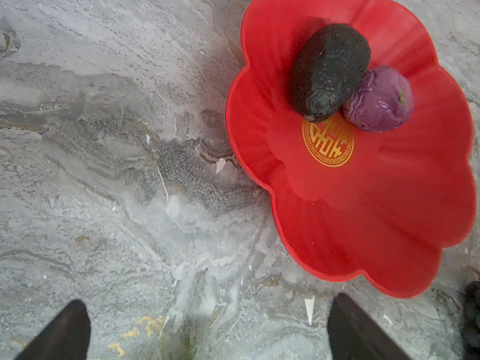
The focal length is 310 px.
If someone blew on the gold emblem from the side facing the middle of the photo, which way would it drift in the image, left or right? right
Which side of the black-green avocado would you tap to send it away from the middle of the picture, right or left? left
Using screen coordinates where y increases downward, is the dy needed to move a cursor from the gold emblem to the black-green avocado negative or positive? negative
Someone directly in front of the camera, looking back at it, wants to face the black-green avocado. Should they turn right or left? left
